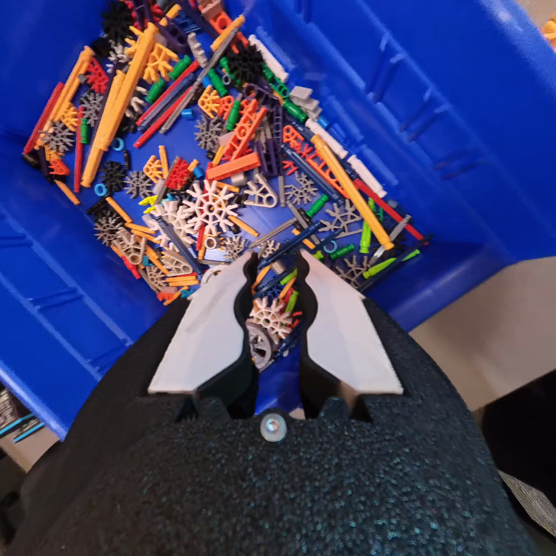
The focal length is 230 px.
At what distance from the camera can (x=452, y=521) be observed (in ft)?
0.128

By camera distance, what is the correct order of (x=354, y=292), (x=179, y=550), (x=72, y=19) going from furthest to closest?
(x=72, y=19), (x=354, y=292), (x=179, y=550)

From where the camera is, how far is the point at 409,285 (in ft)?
0.430

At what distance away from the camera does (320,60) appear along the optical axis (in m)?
0.114

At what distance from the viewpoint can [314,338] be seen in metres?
0.077

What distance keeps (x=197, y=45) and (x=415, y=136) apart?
140 millimetres

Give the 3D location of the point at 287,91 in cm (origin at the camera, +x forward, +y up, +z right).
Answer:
(15.1, 12.1, 0.6)

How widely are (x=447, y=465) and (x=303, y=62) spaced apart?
176mm

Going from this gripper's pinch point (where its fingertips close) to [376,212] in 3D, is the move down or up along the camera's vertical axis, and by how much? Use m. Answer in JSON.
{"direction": "up", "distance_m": 0.029}

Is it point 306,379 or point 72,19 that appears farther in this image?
point 72,19

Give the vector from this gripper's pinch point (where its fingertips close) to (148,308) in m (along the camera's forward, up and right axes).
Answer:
(0.032, -0.039, -0.102)

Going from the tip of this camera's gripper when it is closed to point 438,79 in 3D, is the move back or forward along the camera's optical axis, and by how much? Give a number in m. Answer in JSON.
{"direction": "back", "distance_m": 0.075}

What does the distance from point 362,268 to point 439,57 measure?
0.363 ft

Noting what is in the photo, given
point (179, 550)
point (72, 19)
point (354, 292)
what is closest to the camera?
point (179, 550)

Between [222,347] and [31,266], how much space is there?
15.0 cm

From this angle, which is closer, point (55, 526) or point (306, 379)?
point (55, 526)

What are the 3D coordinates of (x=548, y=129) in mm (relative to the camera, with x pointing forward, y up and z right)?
(63, 40, 73)

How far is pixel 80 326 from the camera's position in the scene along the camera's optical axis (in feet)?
0.458

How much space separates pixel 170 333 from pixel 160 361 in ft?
0.035

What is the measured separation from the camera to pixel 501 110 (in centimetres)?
6.9

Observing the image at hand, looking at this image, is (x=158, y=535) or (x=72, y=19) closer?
(x=158, y=535)

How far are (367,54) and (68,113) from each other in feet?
0.707

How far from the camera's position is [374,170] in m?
0.147

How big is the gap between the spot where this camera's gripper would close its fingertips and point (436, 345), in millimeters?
136

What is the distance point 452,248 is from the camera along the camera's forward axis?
128mm

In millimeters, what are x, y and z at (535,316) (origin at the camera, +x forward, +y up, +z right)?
(159, -26, 175)

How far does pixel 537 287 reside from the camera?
0.155 m
